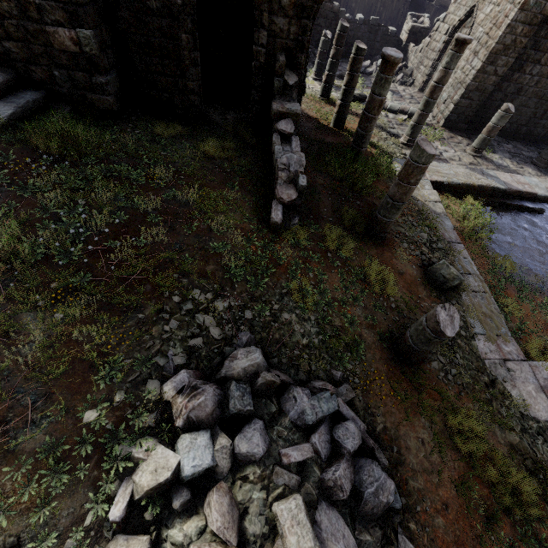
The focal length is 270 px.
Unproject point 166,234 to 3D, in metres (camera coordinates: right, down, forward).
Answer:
(-2.00, -0.74, 5.10)

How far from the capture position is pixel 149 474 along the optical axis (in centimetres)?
299

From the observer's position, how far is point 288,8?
6430 millimetres

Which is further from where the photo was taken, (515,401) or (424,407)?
(515,401)

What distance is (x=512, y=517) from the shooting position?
174 inches

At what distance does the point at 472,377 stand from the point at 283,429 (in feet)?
15.2

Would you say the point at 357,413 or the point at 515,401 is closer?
the point at 357,413

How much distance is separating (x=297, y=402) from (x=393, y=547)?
7.41ft

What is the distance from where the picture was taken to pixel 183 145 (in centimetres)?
721

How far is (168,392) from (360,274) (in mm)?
4637

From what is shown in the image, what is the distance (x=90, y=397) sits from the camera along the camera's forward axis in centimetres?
330

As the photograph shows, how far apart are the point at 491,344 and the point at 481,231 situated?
4.70m

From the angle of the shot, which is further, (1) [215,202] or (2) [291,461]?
(1) [215,202]

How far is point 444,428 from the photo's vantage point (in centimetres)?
495

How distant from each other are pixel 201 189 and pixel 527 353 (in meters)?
8.70

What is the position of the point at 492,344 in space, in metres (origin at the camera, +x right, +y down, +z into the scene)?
(5.20, 1.68, 6.52)

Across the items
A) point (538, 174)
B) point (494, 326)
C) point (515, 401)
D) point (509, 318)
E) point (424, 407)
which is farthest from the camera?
point (538, 174)

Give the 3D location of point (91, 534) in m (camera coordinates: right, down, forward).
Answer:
(-1.84, 2.62, 2.76)

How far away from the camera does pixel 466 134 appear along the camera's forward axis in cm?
1462

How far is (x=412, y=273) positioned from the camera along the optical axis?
7.18 m

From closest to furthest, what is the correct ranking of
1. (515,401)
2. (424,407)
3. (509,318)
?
(424,407) < (515,401) < (509,318)

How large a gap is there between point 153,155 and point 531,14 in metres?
15.8

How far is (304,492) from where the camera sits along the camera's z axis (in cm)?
329
